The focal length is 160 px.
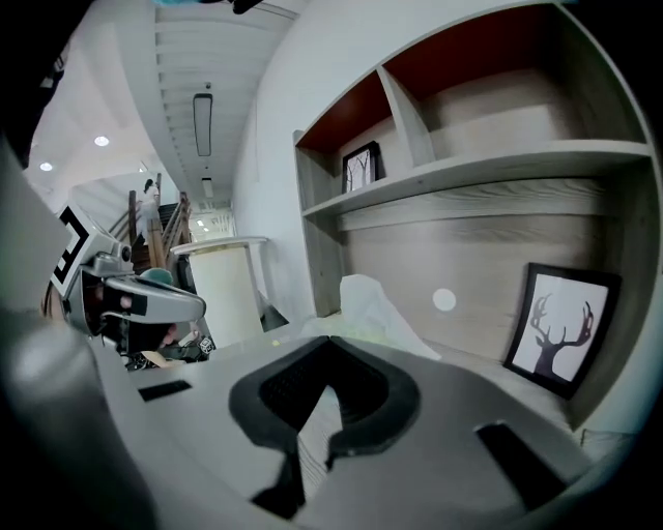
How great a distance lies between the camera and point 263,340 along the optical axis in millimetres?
392

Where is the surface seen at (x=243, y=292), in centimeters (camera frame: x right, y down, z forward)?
(-46.1, 15.2, 75.1)

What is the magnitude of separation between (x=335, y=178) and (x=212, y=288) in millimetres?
710

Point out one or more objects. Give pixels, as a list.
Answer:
- pack (368, 305)

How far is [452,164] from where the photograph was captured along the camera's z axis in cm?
13.1

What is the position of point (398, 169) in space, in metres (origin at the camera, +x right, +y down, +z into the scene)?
(0.149, -0.212, 0.305)

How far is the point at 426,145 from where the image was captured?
20.5cm

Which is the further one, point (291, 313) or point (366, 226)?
point (291, 313)

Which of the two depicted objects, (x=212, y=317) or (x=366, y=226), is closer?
(x=366, y=226)

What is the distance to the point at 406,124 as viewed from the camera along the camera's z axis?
16.4 cm

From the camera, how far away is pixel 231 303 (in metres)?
0.700

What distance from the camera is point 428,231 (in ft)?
0.929

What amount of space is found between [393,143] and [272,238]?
100.5 cm

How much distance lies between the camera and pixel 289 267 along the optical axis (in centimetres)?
93.4

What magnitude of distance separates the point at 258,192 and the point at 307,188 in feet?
3.760

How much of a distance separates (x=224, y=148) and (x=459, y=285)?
3.561 meters

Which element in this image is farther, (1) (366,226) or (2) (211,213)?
(2) (211,213)

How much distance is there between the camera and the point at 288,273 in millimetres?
971
